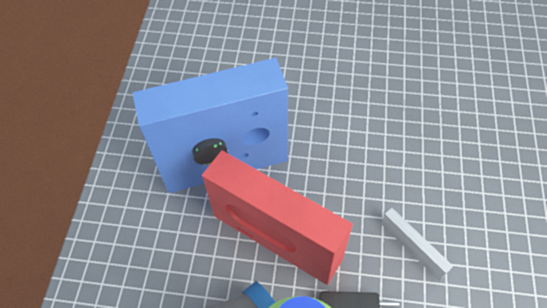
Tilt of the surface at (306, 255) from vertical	0°
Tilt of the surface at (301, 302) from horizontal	0°
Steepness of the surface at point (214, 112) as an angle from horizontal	90°
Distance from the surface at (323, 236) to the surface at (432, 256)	4.2 inches
